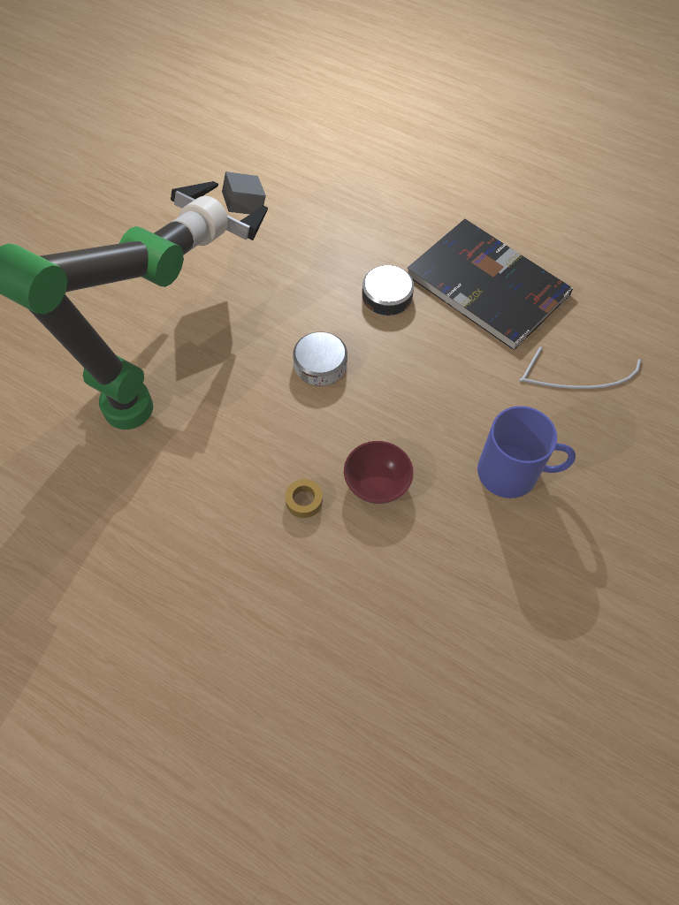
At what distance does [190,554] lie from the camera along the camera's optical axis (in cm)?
104.2

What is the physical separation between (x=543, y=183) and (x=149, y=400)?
0.83 metres

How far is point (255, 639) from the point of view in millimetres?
986

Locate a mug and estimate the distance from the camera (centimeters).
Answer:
(521, 443), 110.6 centimeters

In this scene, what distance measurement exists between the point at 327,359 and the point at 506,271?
0.36 metres

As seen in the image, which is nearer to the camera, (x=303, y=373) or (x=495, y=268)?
(x=303, y=373)

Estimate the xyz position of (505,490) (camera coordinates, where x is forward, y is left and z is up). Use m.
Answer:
(1.066, -0.236, -0.054)

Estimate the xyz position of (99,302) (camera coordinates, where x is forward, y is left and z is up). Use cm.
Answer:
(125.3, 40.2, 25.1)

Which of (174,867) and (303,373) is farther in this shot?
(303,373)

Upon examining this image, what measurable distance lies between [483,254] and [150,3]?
1.00m

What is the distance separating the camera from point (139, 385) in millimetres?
1086

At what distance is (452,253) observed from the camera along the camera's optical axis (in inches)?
50.57

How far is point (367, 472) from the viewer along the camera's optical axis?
1.10 metres

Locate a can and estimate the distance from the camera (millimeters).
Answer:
(387, 290), 1224 millimeters

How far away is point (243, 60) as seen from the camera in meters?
1.56

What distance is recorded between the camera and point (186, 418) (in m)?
1.15

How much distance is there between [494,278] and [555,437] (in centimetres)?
37.2

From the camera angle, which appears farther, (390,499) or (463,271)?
(463,271)

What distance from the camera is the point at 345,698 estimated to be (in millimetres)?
951
